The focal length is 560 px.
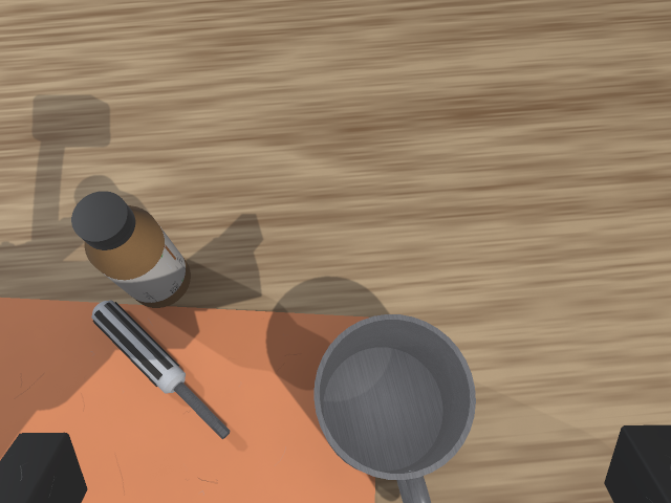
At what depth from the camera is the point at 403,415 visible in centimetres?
36.4

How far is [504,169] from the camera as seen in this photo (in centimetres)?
43.5

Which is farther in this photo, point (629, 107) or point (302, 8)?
point (302, 8)

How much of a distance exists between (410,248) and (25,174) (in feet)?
0.999

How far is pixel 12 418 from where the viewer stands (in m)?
0.368

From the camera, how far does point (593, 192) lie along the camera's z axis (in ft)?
1.402

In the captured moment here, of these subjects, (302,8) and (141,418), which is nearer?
(141,418)

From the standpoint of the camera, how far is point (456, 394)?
323mm

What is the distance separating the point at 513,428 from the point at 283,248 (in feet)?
0.659

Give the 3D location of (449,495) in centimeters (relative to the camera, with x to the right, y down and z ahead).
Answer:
(7.2, 15.5, 35.2)

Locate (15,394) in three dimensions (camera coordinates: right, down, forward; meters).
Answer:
(-0.215, 0.096, 0.373)

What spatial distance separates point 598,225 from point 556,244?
0.121 feet

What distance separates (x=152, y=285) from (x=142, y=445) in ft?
0.347

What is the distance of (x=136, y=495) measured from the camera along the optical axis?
1.152 feet

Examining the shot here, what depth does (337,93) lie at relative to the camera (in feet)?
1.510

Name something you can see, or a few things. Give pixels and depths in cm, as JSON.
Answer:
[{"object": "mug", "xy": [395, 399], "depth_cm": 36.7}, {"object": "bottle", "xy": [131, 249], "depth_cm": 31.5}, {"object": "screwdriver", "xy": [150, 358], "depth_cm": 36.3}]

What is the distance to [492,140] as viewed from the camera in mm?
444

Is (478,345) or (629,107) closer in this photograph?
(478,345)
